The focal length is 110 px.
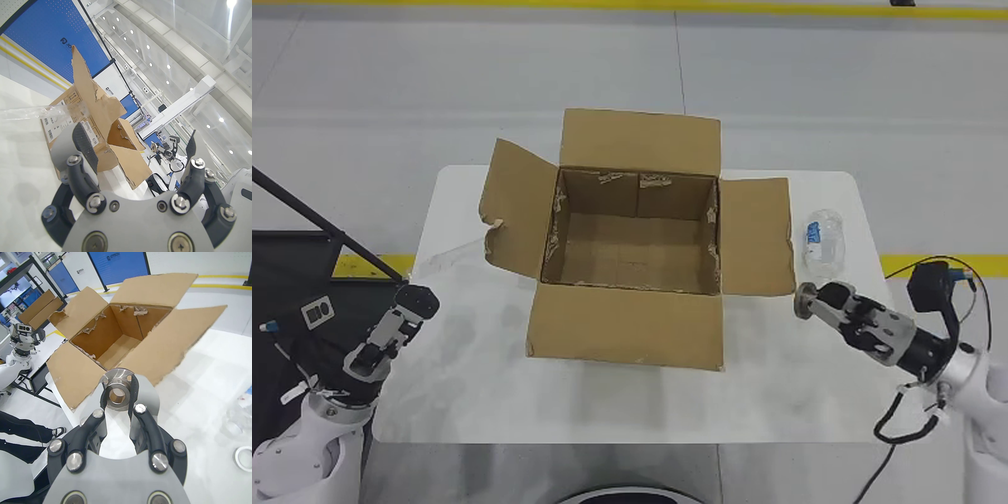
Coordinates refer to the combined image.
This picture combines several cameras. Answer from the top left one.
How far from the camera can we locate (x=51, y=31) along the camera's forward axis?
163.3cm

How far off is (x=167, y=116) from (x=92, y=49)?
13.709ft

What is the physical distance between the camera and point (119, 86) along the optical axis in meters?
3.27

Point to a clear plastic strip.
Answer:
[26,113]

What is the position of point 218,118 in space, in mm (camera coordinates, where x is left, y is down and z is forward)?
(-4488, -367, 5027)

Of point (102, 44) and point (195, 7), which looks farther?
point (195, 7)

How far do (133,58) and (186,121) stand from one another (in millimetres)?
5188

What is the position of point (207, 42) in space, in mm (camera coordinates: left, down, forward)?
(-3184, -3305, 3989)

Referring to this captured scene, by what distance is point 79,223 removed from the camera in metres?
0.05

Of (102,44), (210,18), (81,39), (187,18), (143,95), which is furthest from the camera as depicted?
(143,95)

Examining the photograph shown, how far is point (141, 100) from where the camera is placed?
270.91 inches

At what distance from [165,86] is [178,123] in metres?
2.39

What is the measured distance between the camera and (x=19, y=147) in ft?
0.91

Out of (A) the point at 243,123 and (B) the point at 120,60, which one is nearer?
(A) the point at 243,123

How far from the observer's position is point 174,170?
2.172ft

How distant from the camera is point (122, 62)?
7309mm

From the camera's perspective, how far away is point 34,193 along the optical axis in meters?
0.24

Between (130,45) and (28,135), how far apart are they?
8.73 meters

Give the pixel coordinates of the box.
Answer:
(90, 133)
